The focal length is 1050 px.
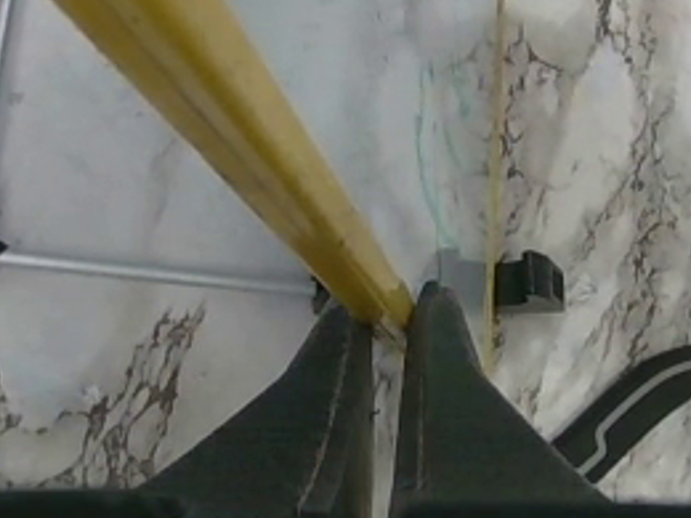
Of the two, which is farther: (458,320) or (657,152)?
(657,152)

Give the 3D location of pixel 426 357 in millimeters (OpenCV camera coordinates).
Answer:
(9, 11, 114)

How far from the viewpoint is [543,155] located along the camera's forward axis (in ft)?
1.095

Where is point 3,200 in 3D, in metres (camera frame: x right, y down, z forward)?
(-0.095, -0.017, 0.302)

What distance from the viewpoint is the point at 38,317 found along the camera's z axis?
29.7cm

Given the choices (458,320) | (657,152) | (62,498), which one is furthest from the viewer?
(657,152)

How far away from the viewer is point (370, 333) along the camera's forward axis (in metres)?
0.126

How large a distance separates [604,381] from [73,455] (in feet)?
0.513

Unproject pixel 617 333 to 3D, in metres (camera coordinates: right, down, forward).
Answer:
(0.086, 0.023, 0.325)

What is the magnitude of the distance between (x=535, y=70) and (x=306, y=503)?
28.3 cm

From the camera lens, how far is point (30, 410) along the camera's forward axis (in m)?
0.292

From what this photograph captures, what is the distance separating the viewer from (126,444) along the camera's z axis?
29.4 centimetres

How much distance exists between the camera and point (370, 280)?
0.118 m

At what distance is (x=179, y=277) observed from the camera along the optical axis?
30.5 cm

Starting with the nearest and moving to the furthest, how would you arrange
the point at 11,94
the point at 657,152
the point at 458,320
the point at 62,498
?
1. the point at 62,498
2. the point at 458,320
3. the point at 11,94
4. the point at 657,152

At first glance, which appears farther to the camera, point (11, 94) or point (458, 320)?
point (11, 94)

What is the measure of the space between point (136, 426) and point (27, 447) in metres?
0.028

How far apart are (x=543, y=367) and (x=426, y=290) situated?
18.5 cm

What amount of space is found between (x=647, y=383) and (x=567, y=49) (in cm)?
11.5

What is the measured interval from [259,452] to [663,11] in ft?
1.010

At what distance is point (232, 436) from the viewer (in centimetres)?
9.5

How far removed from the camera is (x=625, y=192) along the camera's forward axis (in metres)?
0.336
